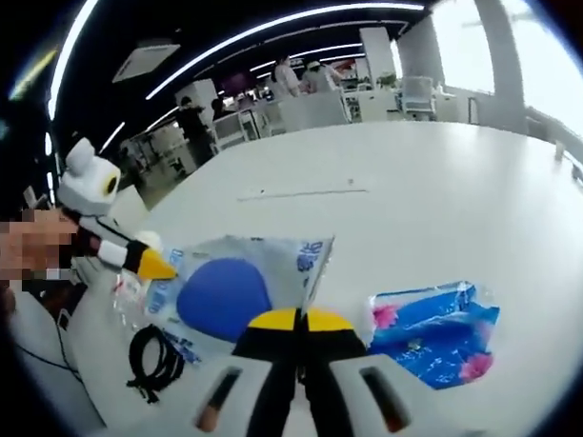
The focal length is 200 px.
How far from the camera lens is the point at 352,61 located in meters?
3.88

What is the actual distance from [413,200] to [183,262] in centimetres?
35.9

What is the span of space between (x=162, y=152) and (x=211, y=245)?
558.5 centimetres

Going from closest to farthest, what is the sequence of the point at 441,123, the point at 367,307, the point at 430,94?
the point at 367,307 → the point at 441,123 → the point at 430,94

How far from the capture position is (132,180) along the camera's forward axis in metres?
3.97

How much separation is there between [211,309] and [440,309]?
8.47 inches

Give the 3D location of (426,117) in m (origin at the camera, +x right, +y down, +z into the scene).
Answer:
(1.862, -1.424, 2.060)

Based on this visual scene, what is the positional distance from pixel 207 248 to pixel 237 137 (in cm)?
276.7

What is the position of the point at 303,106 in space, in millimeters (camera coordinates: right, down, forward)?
(77, -781, 1232)

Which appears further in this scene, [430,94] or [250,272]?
[430,94]

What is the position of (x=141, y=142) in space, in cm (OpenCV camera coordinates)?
(-403.8, -205.0, 396.2)

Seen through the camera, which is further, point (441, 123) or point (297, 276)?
point (441, 123)

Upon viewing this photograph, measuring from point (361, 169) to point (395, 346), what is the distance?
0.38 metres

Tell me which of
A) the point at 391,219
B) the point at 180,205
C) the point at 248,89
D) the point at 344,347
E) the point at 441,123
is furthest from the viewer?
the point at 248,89

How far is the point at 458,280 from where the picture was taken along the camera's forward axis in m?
0.16

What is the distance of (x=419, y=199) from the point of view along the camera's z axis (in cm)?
29.3

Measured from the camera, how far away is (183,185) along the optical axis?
748mm

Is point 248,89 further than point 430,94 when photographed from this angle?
Yes

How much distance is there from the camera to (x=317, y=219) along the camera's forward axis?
1.069 feet

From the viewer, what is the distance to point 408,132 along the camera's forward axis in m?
0.58

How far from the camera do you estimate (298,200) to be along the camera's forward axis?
0.39m

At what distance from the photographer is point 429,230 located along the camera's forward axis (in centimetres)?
23.5

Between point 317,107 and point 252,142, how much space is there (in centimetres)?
60.0
